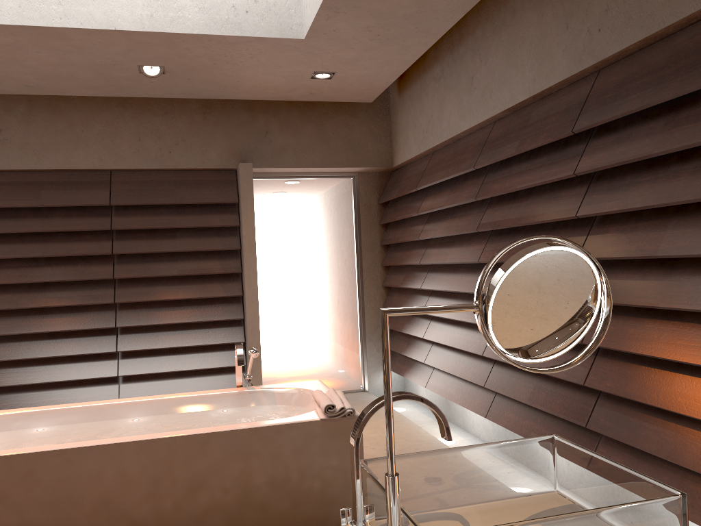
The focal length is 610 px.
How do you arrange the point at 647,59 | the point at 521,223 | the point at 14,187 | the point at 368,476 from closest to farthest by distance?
the point at 368,476 < the point at 647,59 < the point at 521,223 < the point at 14,187

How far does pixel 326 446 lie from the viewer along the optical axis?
2638 millimetres

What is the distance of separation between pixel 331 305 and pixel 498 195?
2.27m

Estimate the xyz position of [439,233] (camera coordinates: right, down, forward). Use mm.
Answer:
(623, -203, 4231)

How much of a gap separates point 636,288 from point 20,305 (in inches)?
165

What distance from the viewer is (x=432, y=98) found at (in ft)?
14.5

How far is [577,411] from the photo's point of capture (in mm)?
2817

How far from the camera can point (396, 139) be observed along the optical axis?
5249 mm

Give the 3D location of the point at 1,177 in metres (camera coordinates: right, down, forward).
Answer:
(-2.65, -0.65, 4.62)

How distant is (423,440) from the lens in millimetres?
3960

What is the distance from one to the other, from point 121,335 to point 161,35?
94.1 inches

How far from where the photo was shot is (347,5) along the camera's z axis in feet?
10.3

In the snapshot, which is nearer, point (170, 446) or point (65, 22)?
point (170, 446)

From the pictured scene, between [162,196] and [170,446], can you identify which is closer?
[170,446]

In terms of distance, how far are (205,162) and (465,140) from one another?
2136mm

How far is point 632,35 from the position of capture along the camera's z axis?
2.44 meters

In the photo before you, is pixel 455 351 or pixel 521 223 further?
pixel 455 351

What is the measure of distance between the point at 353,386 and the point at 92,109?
126 inches

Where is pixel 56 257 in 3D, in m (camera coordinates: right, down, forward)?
(-2.26, -0.04, 4.68)

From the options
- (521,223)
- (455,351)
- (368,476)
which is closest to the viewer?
(368,476)

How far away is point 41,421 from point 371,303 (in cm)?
306

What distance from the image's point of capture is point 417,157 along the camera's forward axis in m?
4.88

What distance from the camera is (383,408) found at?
486 cm
